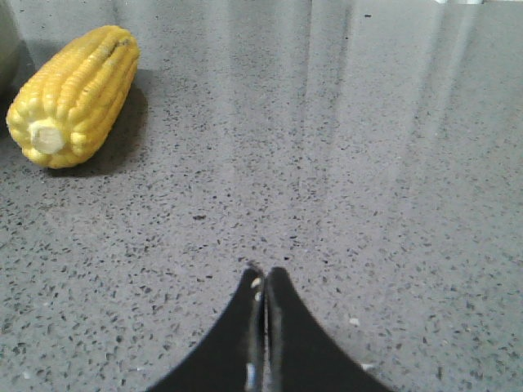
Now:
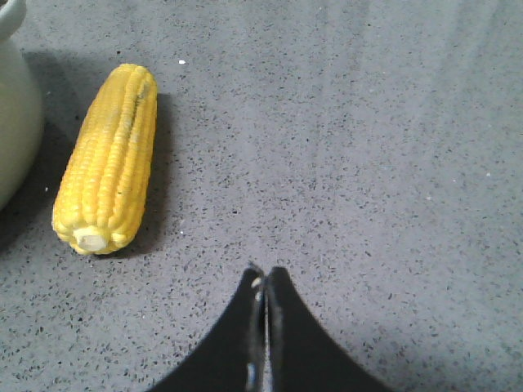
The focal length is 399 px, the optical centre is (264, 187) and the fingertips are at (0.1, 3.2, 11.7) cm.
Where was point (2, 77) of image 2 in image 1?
out of view
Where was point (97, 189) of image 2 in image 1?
[62, 82]
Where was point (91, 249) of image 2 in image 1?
[46, 150]
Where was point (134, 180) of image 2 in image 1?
[103, 91]
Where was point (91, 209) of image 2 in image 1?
[52, 96]
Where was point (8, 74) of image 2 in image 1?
out of view
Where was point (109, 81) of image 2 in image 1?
[91, 31]
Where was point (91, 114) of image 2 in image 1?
[67, 44]
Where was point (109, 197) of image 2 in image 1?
[74, 90]
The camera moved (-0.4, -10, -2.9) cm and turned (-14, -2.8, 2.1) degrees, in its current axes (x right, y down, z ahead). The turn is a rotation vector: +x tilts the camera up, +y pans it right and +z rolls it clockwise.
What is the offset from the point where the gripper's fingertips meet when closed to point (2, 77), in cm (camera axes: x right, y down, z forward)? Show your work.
Match in image 1: out of view, so can't triangulate
Depth ≈ 24.6 cm
Right of the camera ≈ -16.0 cm
Down from the camera ≈ -6.7 cm
Offset = (right, down, depth) - fingertips = (-16.0, -6.7, 24.6) - (0.1, 3.2, 11.7) = (-16.1, -9.9, 12.9) cm
Is that point where the fingertips would close? no
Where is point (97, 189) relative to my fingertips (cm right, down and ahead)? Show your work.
Match in image 1: (62, 82)
Lens distortion: small
With the camera's turn undone = (62, 82) rotated by (14, 2.8, -2.1) degrees = (62, -19)
Disparity in y = -19 - 189 = -208 px
Pixels from centre = -19 - 187 = -206 px
Depth = (focal length × move down - pixels from centre × move ahead) / disparity = (399 × (-10) - (-206) × (-2.9)) / (-208) = (-3990 - 597.4) / (-208) = -4587.4 / (-208) = 22.1 cm
Right of the camera = (x - centre x) × depth / focal length = (97 - 264) × 22.1 / 399 = -9.2 cm
Down from the camera = (y - centre y) × depth / focal length = (189 - 187) × 22.1 / 399 = 0.1 cm
Offset = (right, down, depth) - fingertips = (-9.2, 0.1, 22.1) - (0.1, 3.2, 11.7) = (-9.3, -3.1, 10.4) cm
Is that point where the fingertips would close? no
